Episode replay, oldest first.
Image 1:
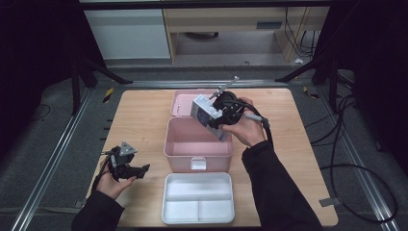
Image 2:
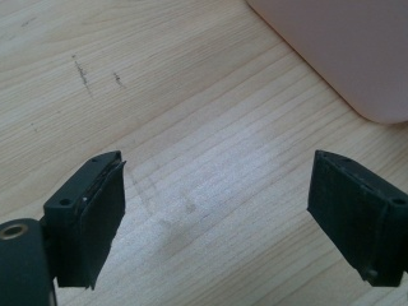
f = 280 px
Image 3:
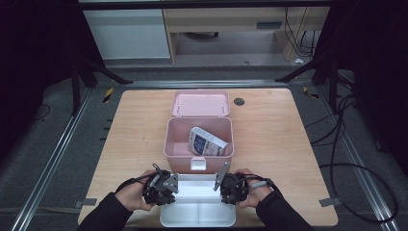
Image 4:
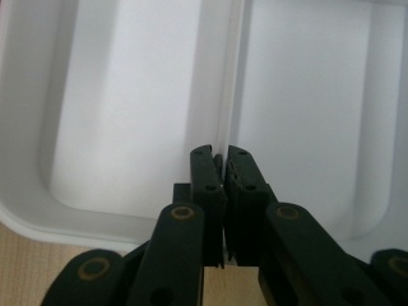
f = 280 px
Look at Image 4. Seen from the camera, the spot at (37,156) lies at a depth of 13.6 centimeters.
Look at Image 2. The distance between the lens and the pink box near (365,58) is 14.3 centimeters.
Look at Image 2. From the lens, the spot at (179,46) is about 19.5 centimeters away.
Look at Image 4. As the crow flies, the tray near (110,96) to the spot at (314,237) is 12.0 centimeters.
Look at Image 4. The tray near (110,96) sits 14.3 centimeters from the camera.
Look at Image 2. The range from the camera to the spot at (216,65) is 18.7 centimeters.
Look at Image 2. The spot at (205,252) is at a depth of 14.4 centimeters.
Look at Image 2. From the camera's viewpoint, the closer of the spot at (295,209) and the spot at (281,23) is the spot at (295,209).
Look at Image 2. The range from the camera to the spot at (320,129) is 16.6 centimeters.
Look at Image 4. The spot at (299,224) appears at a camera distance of 6.7 centimeters.
